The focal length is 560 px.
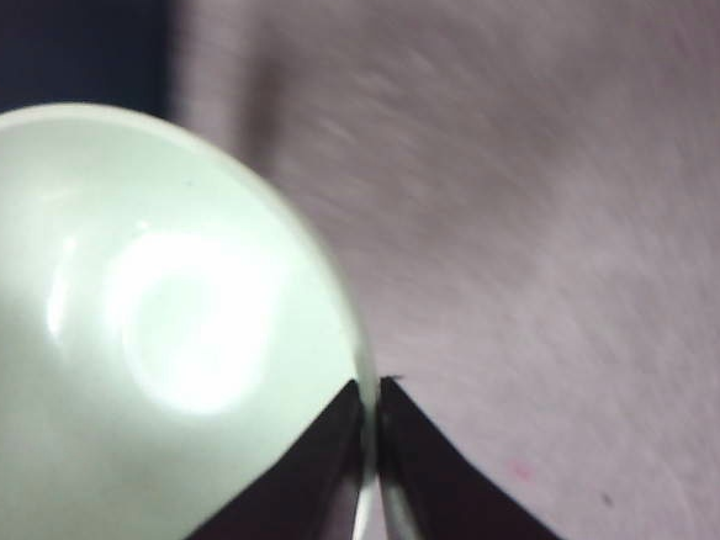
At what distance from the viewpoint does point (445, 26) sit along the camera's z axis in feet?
0.726

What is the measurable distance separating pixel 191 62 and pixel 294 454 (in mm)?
206

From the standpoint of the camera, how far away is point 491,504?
0.248 feet

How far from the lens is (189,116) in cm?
25.0

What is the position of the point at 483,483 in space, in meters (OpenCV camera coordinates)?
(0.018, 0.031, 0.081)

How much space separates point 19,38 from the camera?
25.6 cm

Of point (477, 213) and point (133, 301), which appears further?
point (477, 213)

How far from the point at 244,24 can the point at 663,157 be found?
7.02 inches

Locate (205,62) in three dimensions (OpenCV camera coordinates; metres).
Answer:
(-0.067, -0.090, 0.244)

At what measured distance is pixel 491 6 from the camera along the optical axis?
21.6 centimetres

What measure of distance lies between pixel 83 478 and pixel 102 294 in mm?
52

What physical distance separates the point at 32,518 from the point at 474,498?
0.421 ft

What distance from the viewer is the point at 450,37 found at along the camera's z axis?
221 millimetres

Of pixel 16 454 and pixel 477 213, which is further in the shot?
pixel 477 213

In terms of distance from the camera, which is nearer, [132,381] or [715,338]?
[132,381]

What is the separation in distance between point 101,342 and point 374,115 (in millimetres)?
136

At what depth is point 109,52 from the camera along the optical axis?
248mm

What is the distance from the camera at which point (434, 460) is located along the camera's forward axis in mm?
88

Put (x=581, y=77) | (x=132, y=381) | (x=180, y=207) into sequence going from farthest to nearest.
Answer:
(x=581, y=77) > (x=132, y=381) > (x=180, y=207)

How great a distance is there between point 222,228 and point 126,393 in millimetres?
61

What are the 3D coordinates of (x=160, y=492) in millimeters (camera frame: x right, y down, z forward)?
(-56, 62, 159)

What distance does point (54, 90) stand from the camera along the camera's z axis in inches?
10.11

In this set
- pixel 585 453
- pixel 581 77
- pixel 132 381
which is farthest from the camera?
pixel 585 453
